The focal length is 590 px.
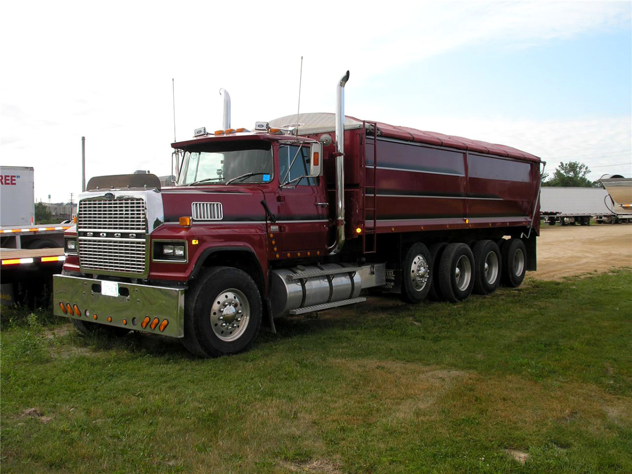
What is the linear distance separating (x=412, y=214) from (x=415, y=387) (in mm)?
4981

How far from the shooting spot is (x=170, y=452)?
4.29 metres

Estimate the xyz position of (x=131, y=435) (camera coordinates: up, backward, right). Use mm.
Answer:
(-1518, -4531, -1405)

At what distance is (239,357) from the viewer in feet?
22.6

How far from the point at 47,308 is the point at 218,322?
395 cm

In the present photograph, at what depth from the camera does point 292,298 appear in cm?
800

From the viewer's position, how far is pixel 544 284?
14.2m

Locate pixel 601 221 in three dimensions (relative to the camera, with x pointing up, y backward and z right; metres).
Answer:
(1.35, -51.41, 24.74)

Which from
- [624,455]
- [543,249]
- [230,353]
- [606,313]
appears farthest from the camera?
[543,249]

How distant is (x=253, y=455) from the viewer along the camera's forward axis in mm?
4270

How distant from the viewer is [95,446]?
170 inches

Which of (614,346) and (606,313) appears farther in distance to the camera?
(606,313)

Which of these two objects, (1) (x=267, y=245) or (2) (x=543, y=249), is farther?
(2) (x=543, y=249)

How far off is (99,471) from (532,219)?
13.1 meters

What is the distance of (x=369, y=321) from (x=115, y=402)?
492cm

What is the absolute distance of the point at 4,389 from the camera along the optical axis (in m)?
5.58

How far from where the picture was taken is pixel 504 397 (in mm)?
5543

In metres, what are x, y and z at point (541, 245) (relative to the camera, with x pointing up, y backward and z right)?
(-0.38, -26.30, 9.97)

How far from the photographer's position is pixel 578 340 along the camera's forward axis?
25.7ft

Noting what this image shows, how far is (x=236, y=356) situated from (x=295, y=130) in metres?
4.05

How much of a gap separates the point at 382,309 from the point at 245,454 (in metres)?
6.61

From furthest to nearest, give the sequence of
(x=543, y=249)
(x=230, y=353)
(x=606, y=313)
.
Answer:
(x=543, y=249), (x=606, y=313), (x=230, y=353)

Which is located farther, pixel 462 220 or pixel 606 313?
pixel 462 220
